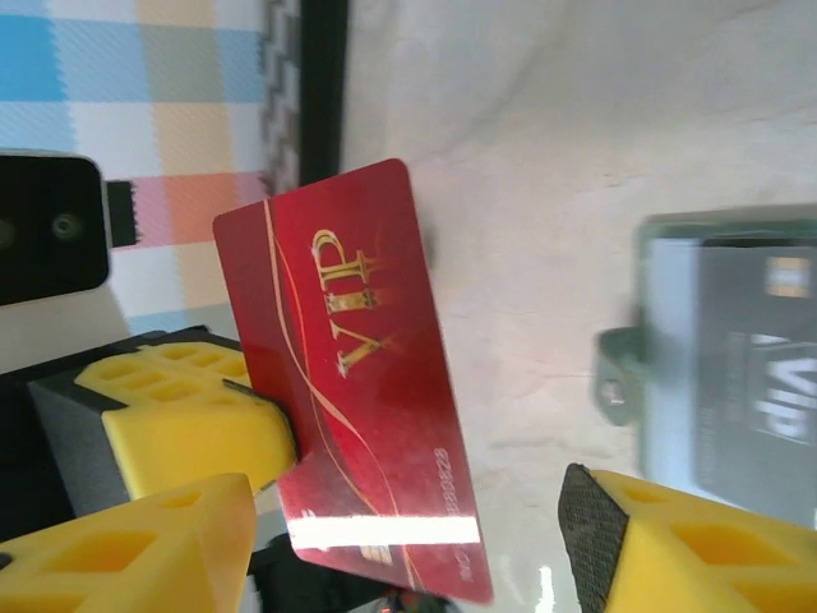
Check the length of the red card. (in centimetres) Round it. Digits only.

8

